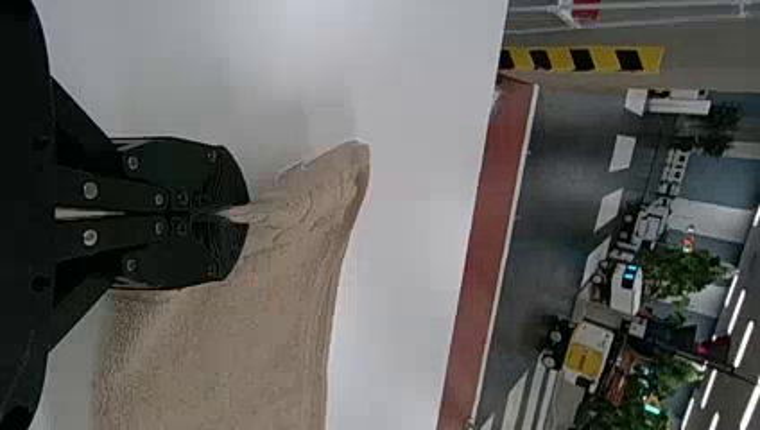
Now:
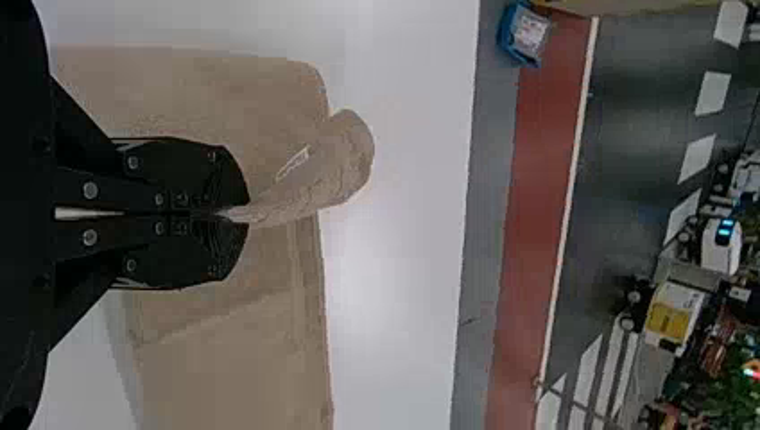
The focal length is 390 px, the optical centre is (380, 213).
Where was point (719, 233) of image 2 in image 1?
[625, 277]
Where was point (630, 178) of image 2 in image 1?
[556, 226]
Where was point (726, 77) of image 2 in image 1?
[632, 140]
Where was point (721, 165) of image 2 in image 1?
[626, 215]
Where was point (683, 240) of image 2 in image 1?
[596, 282]
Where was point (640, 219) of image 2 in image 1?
[563, 262]
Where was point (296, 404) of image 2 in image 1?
out of view
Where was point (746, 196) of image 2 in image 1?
[645, 243]
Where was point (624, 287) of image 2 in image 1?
[548, 326]
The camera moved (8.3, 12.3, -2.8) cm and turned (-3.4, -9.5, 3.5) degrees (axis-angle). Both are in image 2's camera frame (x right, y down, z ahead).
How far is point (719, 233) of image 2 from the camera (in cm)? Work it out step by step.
In image 1: (625, 277)
Lens distortion: small
With the camera's turn undone = (625, 277) rotated by (3.4, 9.5, -3.5) degrees = (728, 241)
Parallax in x = 728 - 719 = 9 px, too small to triangulate
Depth by eye: about 565.8 cm
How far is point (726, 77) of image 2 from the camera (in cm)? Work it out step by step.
In image 1: (632, 140)
Lens distortion: small
With the camera's turn undone = (632, 140) rotated by (3.4, 9.5, -3.5) degrees = (734, 84)
Parallax in x = 734 - 726 = 8 px, too small to triangulate
Depth by eye: about 587.9 cm
